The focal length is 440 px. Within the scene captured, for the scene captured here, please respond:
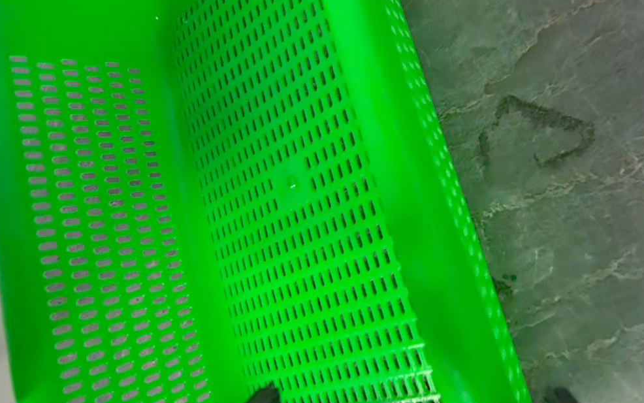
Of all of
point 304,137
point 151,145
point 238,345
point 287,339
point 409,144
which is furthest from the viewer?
point 151,145

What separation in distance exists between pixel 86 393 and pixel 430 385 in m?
0.18

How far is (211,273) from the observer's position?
0.32 metres

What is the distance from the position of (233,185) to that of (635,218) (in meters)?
0.23

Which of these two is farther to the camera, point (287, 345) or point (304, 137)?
point (287, 345)

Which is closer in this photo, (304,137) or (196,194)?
(304,137)

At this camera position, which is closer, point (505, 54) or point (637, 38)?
point (637, 38)

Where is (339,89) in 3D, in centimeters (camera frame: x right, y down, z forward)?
(1.0, -5.5, 22.9)

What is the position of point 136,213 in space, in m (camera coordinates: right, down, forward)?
(-0.113, 0.005, 0.308)

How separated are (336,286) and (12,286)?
0.17 meters

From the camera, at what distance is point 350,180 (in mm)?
230

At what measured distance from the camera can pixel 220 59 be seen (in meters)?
0.29

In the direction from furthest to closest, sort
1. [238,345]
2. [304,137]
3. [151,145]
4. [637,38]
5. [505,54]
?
[151,145], [238,345], [304,137], [505,54], [637,38]

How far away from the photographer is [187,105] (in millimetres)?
321

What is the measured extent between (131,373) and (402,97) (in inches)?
9.68

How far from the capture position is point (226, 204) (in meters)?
0.30

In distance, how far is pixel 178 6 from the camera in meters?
0.32

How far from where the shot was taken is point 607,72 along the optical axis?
14.8 centimetres

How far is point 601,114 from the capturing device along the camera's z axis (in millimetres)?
151

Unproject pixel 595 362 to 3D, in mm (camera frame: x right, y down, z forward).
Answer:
(108, 60, 162)

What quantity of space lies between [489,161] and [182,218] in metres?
0.21

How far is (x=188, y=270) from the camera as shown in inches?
12.38

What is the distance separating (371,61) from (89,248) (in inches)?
9.43
